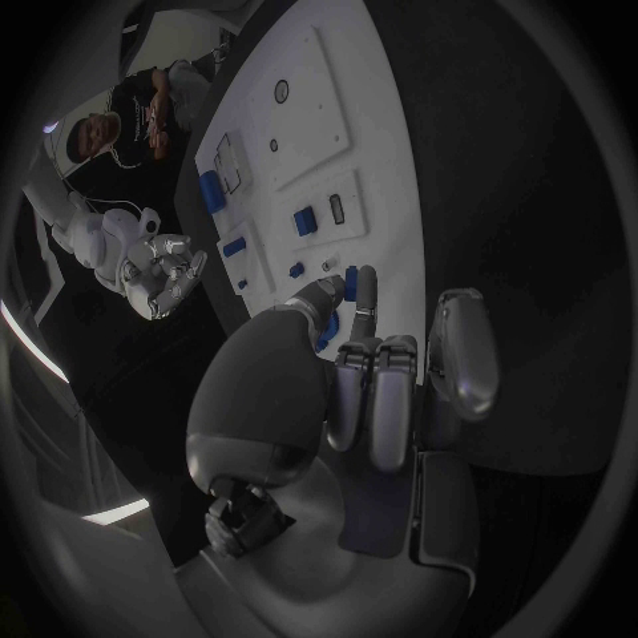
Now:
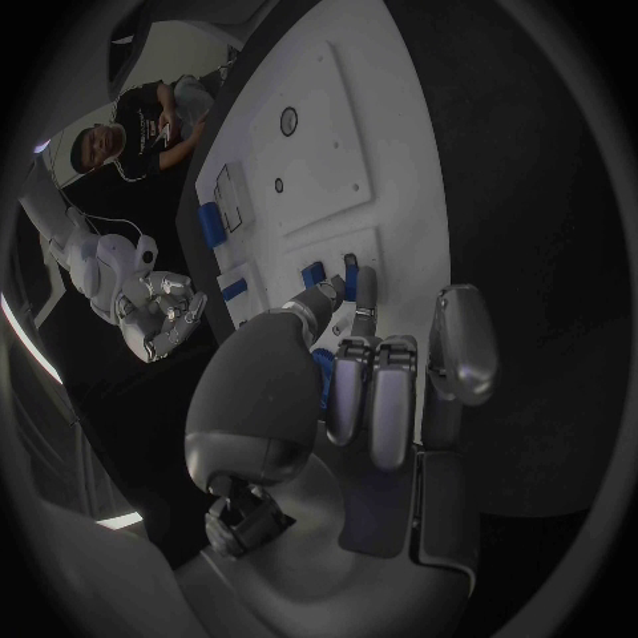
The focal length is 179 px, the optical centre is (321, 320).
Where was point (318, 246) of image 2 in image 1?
[307, 193]
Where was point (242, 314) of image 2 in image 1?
[241, 272]
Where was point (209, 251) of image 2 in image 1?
[208, 219]
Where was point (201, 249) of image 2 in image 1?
[200, 220]
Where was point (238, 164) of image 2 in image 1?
[237, 132]
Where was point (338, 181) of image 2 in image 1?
[322, 135]
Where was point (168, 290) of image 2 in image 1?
[170, 250]
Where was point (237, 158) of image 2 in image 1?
[236, 127]
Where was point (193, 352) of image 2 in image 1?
[193, 332]
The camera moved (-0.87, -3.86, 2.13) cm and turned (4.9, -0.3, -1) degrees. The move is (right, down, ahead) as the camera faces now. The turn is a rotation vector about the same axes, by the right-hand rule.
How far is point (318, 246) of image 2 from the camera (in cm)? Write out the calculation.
In image 1: (307, 193)
Lens distortion: too large to triangulate
Depth ≈ 16.0 cm
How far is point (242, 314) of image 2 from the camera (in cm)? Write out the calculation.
In image 1: (241, 272)
Lens distortion: too large to triangulate
Depth ≈ 31.3 cm
